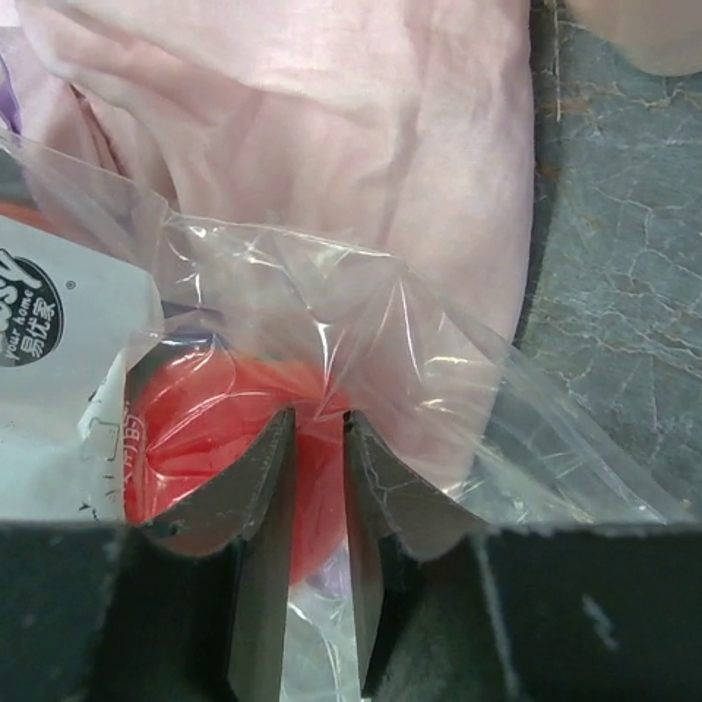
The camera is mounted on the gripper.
[request] Should a rope on the red fake fruit at pixel (209,402) be pulled leftwards to centre it in the frame?
1: yes 2: no
[reply] 2
[request] Within the frame, could more equal-width items be lined up side by side to the right of the red fake fruit at pixel (209,402) than to its left?
1: yes 2: no
[reply] 1
